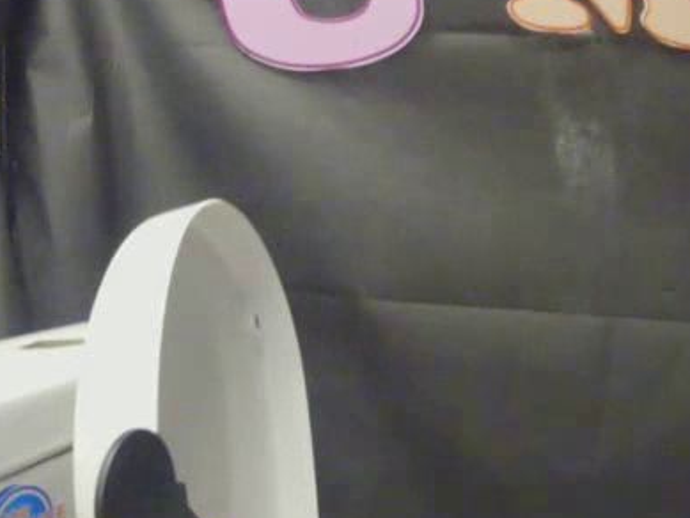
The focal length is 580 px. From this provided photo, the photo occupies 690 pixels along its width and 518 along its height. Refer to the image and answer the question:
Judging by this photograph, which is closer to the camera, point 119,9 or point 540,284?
point 540,284

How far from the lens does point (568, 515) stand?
0.674 metres

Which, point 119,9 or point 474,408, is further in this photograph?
point 119,9

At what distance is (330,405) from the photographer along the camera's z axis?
0.735 metres

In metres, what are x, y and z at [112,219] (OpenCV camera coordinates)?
(-0.306, -0.065, 0.732)

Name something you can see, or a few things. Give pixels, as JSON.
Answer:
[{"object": "white oval plastic toilet lid", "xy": [210, 371]}]

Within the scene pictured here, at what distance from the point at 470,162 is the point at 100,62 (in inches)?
21.10

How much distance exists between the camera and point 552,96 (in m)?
0.703

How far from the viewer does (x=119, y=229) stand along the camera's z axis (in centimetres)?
74.4

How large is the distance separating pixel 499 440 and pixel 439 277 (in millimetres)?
243

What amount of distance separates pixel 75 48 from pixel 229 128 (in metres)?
0.260

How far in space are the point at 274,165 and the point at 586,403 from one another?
53.2cm

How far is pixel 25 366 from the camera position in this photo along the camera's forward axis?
262 millimetres

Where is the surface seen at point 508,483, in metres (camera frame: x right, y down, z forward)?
(0.236, 0.310, 0.691)

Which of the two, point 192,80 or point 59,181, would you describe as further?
point 192,80

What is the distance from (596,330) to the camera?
68.4 cm

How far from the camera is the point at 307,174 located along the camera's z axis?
75.3 centimetres

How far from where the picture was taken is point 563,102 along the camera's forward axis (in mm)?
700
